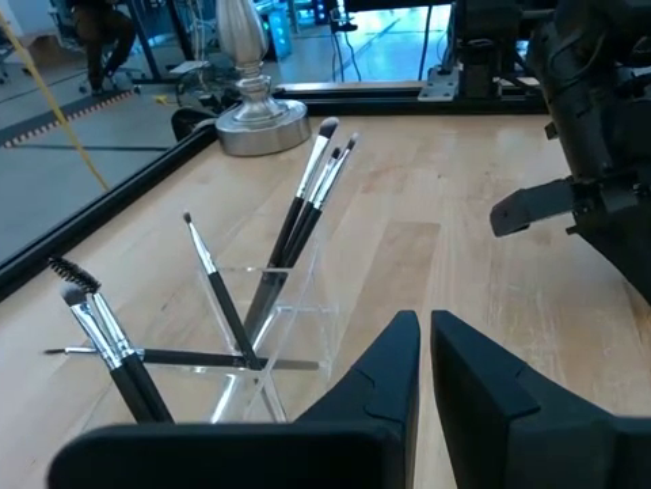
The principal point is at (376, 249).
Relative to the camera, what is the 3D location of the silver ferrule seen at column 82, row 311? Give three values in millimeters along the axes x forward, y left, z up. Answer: (179, 121, -25)
